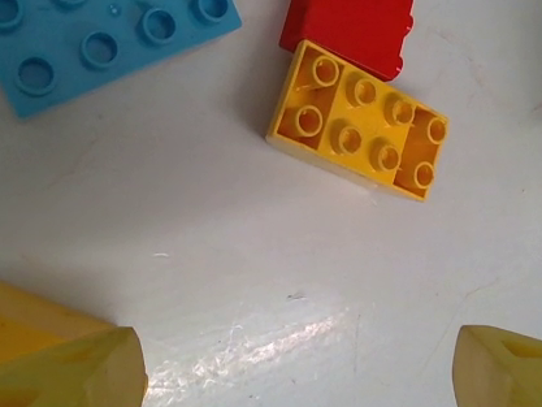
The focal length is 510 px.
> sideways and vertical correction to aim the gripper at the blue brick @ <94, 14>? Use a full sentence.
The horizontal and vertical correction to target the blue brick @ <94, 14> is 5.0 cm to the left and 5.1 cm up.
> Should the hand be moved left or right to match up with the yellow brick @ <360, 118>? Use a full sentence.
In this image, the yellow brick @ <360, 118> sits on the gripper's right.
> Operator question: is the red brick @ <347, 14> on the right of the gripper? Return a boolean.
true
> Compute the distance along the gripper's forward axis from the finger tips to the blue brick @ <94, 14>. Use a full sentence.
The axial distance from the jaws to the blue brick @ <94, 14> is 5.9 cm.
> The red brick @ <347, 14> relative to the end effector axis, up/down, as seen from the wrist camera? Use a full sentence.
Relative to where the jaws point in the wrist view, the red brick @ <347, 14> is 4.4 cm up.
